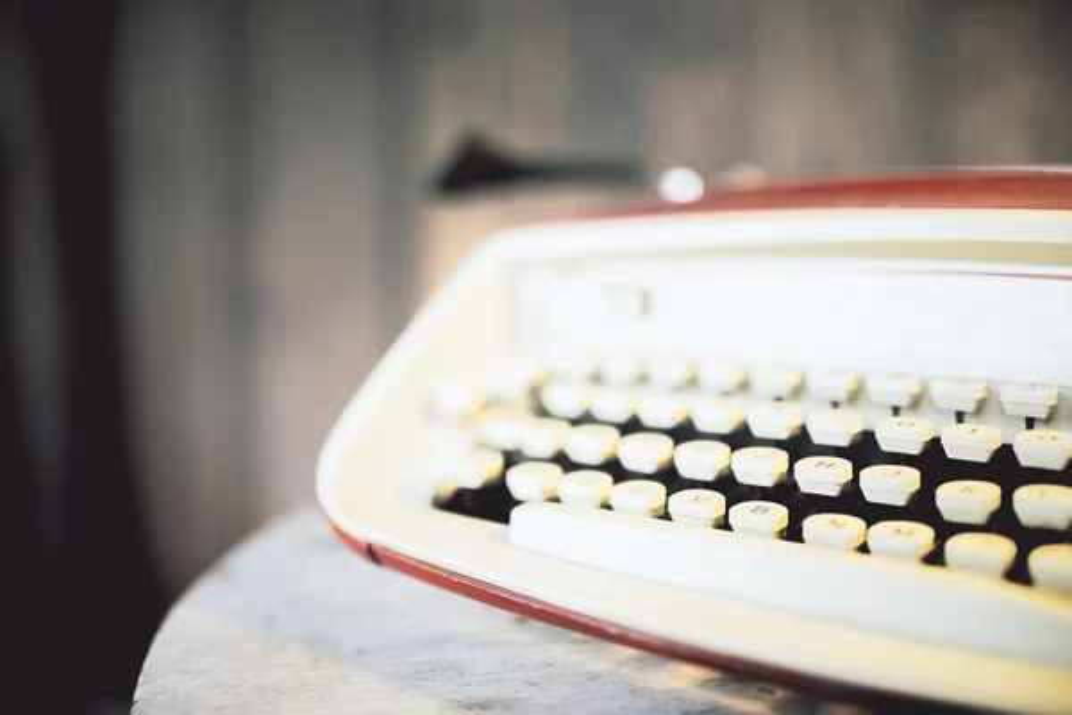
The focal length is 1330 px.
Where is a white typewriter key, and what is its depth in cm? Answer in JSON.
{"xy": [901, 540], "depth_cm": 28.0}
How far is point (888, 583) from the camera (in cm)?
26.8
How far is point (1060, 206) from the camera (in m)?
0.30
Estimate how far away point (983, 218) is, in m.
0.31
